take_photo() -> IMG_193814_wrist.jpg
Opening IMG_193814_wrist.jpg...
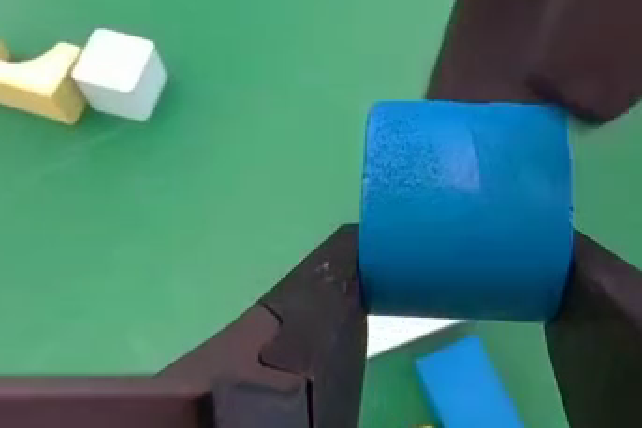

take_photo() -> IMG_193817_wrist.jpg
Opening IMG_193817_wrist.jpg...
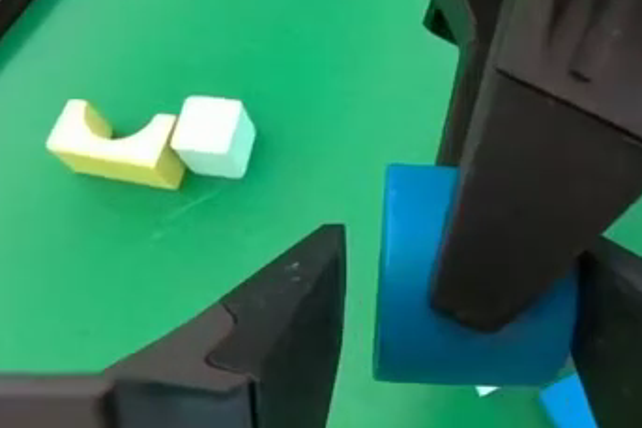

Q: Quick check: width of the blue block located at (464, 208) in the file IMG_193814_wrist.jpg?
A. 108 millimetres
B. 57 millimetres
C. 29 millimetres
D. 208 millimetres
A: C
